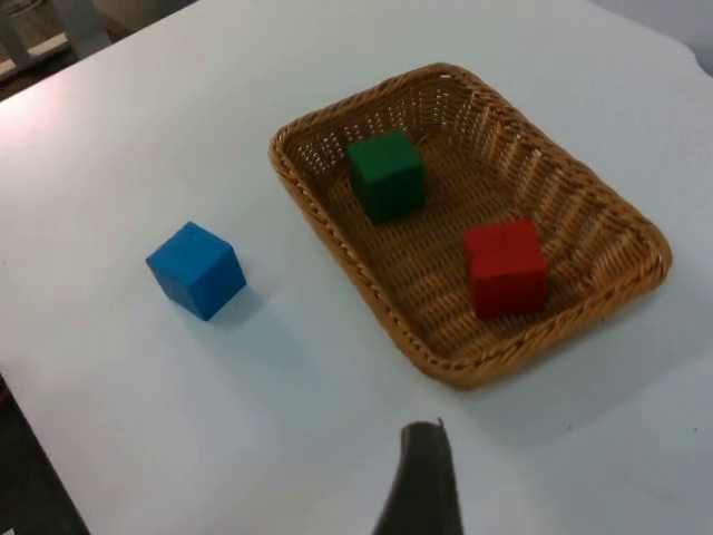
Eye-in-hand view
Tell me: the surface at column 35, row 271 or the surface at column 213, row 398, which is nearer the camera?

The surface at column 213, row 398.

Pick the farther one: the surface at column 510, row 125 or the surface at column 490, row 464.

The surface at column 510, row 125.

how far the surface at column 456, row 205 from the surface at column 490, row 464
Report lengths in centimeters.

22.8 centimetres.

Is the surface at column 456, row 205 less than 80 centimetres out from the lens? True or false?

True.

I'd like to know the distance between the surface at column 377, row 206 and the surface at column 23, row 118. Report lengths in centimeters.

43.6 centimetres.

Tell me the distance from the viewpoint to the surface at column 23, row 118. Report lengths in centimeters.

74.3 centimetres.

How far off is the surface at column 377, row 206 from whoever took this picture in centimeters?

55.8 centimetres.

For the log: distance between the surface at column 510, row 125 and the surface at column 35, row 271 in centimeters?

42.7 centimetres.

